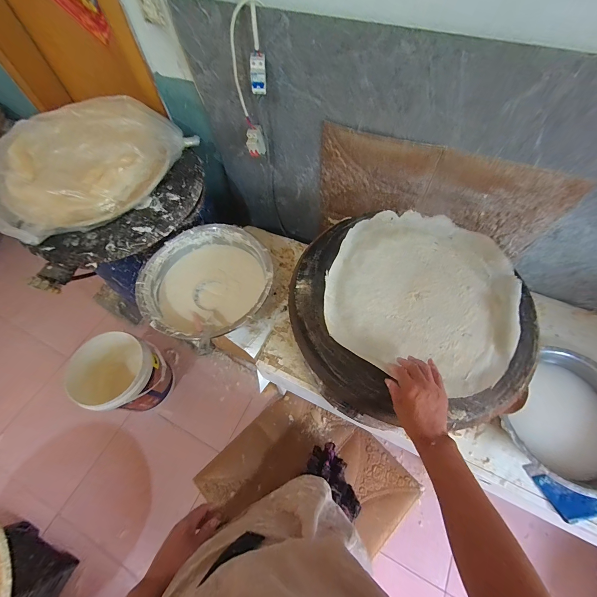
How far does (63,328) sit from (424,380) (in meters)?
1.959

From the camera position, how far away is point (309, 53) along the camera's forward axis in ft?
2.215

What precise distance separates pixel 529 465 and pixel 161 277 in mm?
1202

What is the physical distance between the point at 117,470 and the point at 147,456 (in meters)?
0.131

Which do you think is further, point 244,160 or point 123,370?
point 123,370

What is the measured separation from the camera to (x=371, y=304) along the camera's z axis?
63.5 cm

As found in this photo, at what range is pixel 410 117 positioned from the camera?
27.46 inches

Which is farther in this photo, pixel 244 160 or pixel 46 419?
pixel 46 419

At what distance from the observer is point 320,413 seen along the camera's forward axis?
4.298 feet

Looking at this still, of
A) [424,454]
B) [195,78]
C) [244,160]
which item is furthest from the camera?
[244,160]

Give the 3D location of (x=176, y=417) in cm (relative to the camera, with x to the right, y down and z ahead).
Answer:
(-59.1, 57.4, 135.4)

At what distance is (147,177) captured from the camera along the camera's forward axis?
92.9cm

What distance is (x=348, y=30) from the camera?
1.950ft

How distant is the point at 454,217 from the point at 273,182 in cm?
67.4

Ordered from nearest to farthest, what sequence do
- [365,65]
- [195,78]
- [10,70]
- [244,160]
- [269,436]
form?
[365,65] < [195,78] < [244,160] < [269,436] < [10,70]

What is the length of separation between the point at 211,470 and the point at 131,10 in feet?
5.382

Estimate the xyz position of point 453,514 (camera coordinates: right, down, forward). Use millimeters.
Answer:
(210, 292, 377)

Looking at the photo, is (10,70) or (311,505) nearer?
(311,505)

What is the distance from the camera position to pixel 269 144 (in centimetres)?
98.8

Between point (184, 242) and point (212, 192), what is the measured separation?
0.461m

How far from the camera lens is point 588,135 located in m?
0.578

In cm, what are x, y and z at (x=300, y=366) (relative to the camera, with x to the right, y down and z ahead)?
(0.7, 21.0, 86.8)

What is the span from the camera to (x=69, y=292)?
180.4 centimetres
